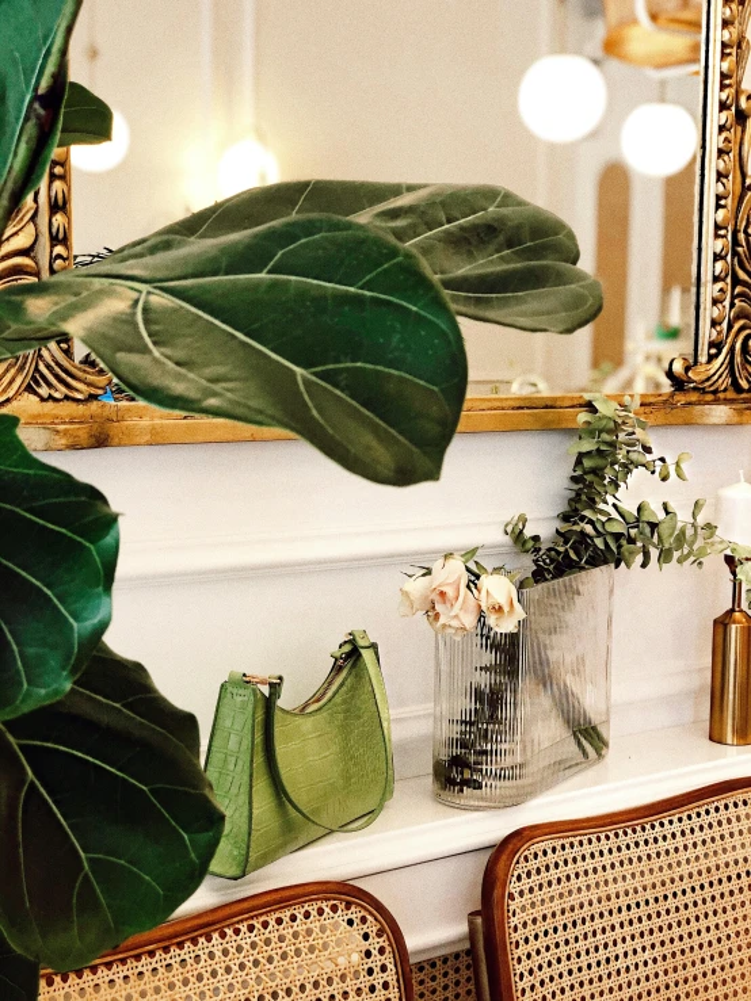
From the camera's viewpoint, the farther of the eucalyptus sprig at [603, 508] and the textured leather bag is the eucalyptus sprig.
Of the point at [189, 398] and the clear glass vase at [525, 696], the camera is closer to the point at [189, 398].
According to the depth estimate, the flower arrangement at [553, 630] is 1.44m from the camera.
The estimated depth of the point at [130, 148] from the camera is 1.31m.
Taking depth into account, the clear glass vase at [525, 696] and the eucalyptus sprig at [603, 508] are 0.25m apart.
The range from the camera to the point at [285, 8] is 1.37m.
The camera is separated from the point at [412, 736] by 1.52m.
